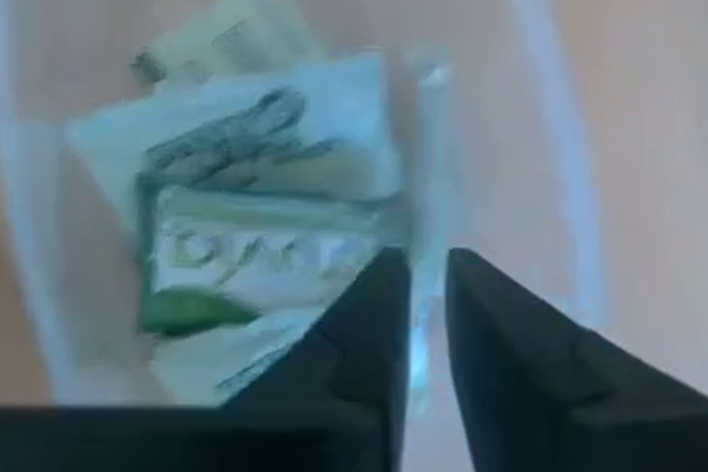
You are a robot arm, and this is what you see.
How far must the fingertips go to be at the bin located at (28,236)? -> 3.3 in
